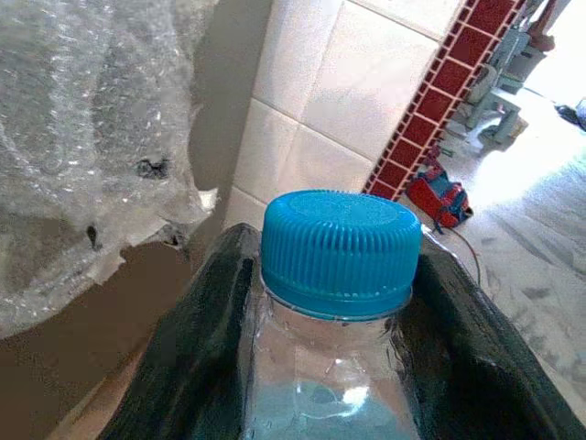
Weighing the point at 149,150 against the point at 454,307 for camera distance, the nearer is the point at 454,307.
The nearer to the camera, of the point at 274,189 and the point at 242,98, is the point at 242,98.
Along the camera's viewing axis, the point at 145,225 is 354mm out.
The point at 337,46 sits 629mm from the camera.
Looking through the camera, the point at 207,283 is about 66mm away.
